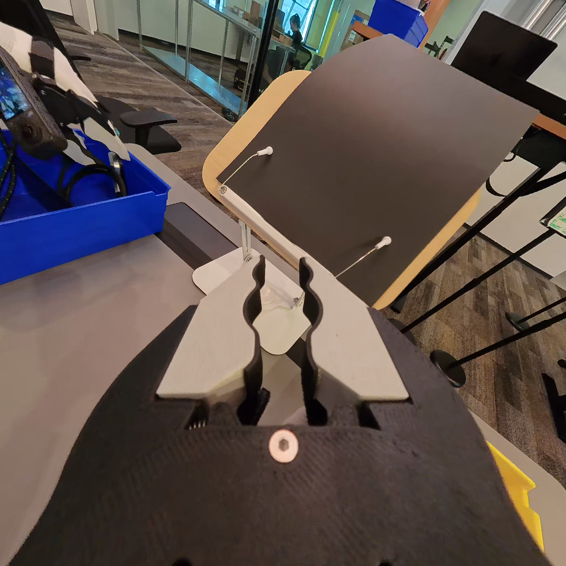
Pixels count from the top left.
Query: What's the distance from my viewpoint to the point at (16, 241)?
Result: 11.6 inches
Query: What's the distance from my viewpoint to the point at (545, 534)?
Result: 14.1 inches
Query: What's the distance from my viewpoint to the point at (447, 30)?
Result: 120.7 inches
